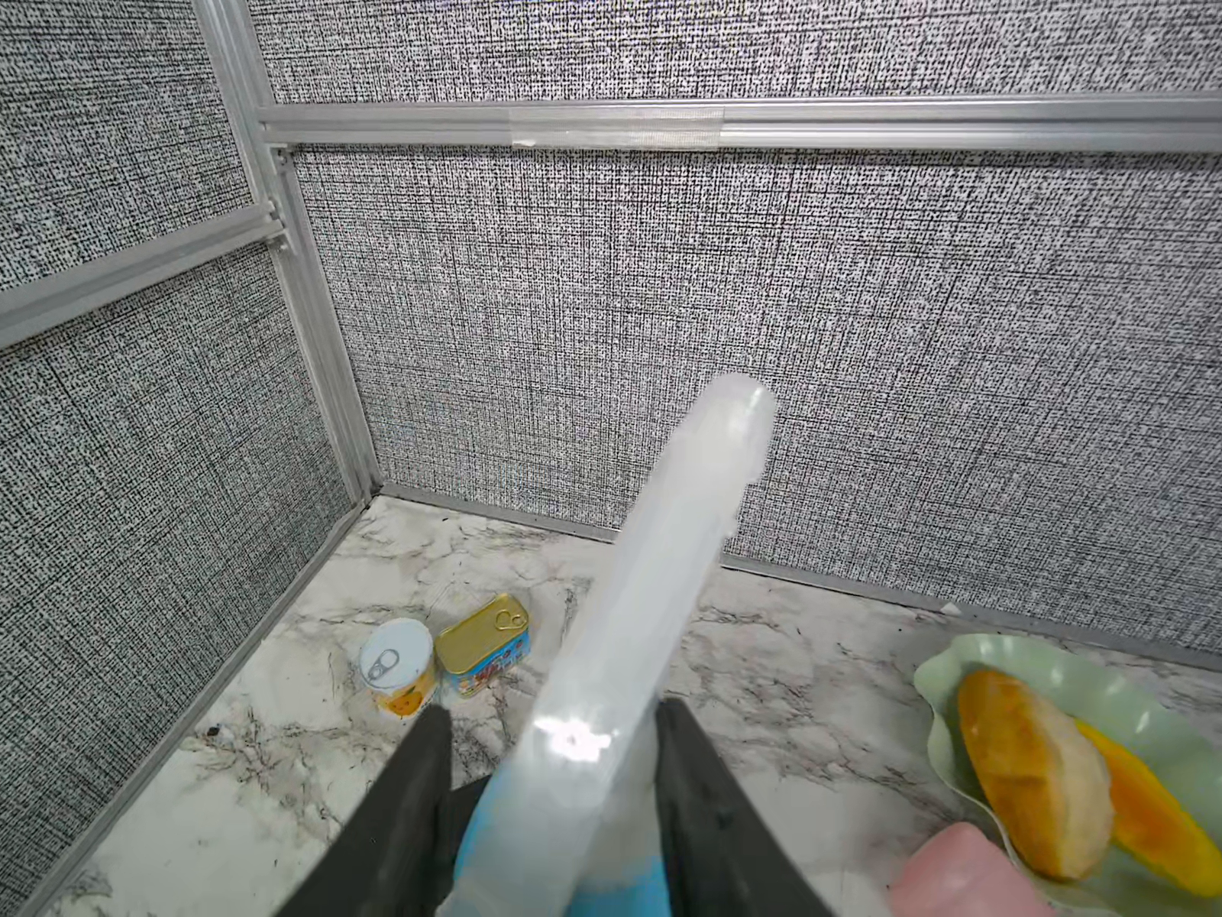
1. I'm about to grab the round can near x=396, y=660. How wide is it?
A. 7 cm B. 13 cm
A
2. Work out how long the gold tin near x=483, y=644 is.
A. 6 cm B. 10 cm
B
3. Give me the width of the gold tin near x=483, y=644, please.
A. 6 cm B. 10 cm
A
